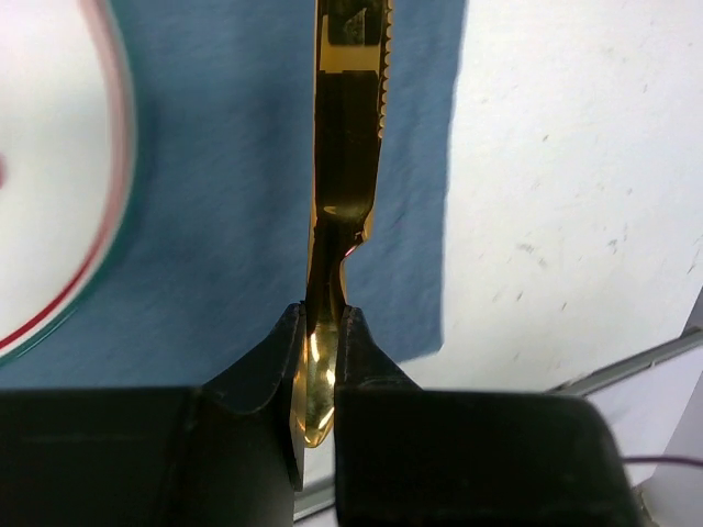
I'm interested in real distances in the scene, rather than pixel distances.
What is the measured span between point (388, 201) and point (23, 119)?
0.467 feet

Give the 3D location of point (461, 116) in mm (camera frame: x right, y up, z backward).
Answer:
(57, 72, -205)

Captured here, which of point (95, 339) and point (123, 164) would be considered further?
point (95, 339)

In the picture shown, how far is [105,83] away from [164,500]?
0.454 ft

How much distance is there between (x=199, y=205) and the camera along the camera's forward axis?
0.561 feet

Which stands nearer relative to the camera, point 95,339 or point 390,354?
point 95,339

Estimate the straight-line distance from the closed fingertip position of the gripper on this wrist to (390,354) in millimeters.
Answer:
116

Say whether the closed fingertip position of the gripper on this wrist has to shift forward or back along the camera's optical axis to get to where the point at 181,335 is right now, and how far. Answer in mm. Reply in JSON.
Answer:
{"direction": "forward", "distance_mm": 44}

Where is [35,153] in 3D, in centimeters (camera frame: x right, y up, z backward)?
(-10.0, 3.7, -13.8)

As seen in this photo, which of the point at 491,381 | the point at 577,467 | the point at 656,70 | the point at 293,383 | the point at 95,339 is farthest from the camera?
the point at 491,381

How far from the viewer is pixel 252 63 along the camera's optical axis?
0.156 metres

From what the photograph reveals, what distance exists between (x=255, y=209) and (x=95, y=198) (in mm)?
59

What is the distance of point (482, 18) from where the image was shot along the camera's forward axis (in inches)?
7.37

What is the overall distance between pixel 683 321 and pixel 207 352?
43.5 cm

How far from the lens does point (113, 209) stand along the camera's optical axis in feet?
0.479

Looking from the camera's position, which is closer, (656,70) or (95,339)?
(95,339)

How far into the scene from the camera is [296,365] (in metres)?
0.094

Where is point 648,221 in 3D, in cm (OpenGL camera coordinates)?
(22.0, 3.4, -30.8)

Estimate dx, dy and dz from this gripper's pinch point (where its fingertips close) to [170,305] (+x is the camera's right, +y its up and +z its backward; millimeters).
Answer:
(-69, 0, -35)

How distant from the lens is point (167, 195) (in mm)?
164

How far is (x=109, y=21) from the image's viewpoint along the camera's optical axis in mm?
131

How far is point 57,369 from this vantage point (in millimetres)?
177

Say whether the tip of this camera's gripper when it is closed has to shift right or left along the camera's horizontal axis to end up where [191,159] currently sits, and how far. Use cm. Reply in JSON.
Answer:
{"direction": "left", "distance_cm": 5.2}

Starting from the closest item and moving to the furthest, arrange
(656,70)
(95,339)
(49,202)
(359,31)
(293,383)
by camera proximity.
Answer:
(293,383), (359,31), (49,202), (95,339), (656,70)

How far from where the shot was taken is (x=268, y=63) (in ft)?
0.520

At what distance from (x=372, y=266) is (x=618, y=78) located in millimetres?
173

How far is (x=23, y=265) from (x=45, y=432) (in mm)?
146
